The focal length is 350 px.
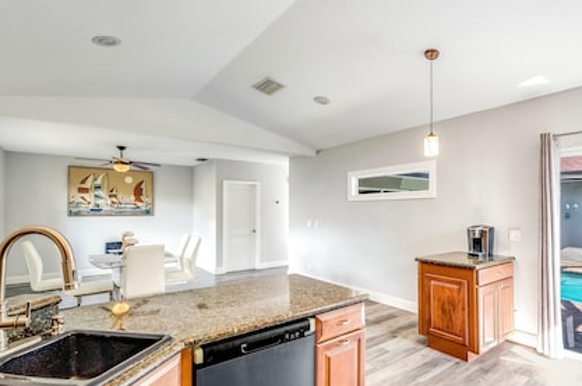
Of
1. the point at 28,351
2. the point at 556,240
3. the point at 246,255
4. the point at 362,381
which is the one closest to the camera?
the point at 28,351

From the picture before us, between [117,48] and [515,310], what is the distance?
4377 mm

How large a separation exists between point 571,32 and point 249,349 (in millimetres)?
2947

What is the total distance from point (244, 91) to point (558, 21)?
3134 millimetres

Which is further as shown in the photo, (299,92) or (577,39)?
(299,92)

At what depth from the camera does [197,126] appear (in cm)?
504

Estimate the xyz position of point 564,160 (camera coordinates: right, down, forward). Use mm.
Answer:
(2656, -311, 3097)

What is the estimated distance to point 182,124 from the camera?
4.97 metres

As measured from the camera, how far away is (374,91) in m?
3.77

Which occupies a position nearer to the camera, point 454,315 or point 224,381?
point 224,381

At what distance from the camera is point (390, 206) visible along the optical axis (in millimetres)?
4763

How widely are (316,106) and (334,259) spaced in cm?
257

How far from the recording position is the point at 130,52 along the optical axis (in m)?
3.27

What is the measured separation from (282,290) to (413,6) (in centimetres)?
210

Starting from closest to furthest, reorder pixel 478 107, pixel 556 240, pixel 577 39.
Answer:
pixel 577 39, pixel 556 240, pixel 478 107

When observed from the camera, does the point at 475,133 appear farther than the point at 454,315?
Yes

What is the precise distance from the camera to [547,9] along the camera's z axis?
2.19m

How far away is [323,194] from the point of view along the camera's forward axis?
19.8ft

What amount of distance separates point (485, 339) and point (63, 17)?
402 cm

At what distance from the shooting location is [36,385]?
104 centimetres

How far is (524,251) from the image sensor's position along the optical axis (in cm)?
319

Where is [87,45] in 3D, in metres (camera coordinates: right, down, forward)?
(-1.56, -1.14, 3.09)

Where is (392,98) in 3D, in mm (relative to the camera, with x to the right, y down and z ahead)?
(1153, -1033, 3838)
